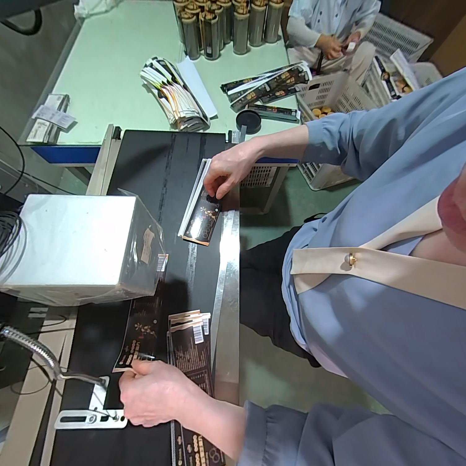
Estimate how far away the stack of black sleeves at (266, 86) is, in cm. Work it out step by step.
Edges: (228, 99), (308, 66)
Real size: about 36.1 cm
Size in pixels = sqrt((308 - 228)^2 + (99 - 66)^2) = 87 px
Focal length: about 200 px
Distance from the camera = focal length * real size / size in pixels = 200 * 36.1 / 87 = 83.0 cm
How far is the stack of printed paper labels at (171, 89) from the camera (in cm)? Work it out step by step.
Edges: (149, 58), (196, 131)
Real size: about 32.5 cm
Size in pixels = sqrt((196 - 149)^2 + (131 - 58)^2) = 87 px
Distance from the camera = focal length * real size / size in pixels = 200 * 32.5 / 87 = 74.7 cm
